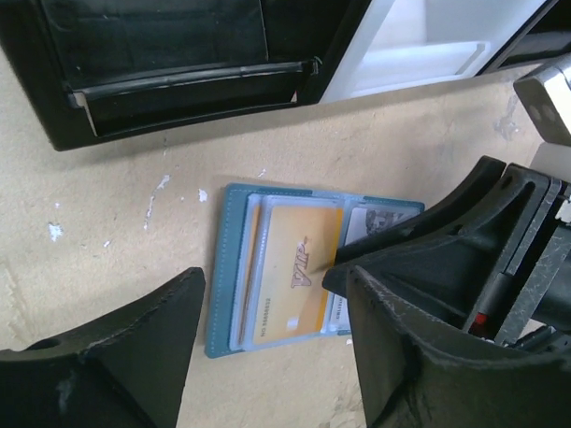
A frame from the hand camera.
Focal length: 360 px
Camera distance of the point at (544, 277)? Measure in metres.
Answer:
0.169 metres
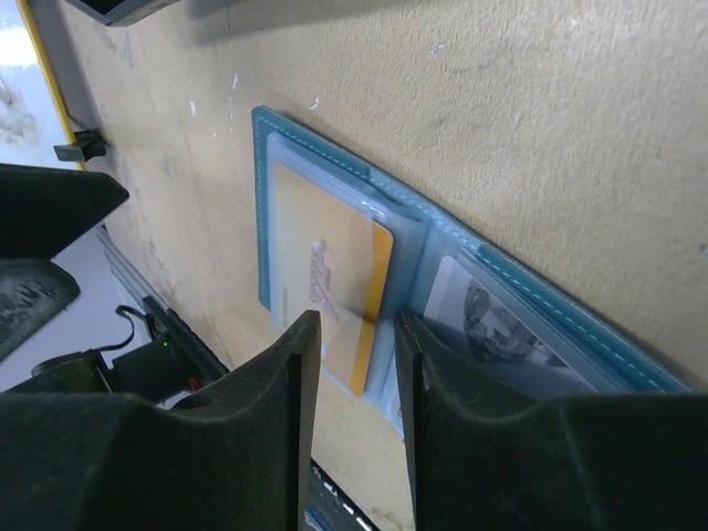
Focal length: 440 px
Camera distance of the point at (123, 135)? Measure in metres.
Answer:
0.345 metres
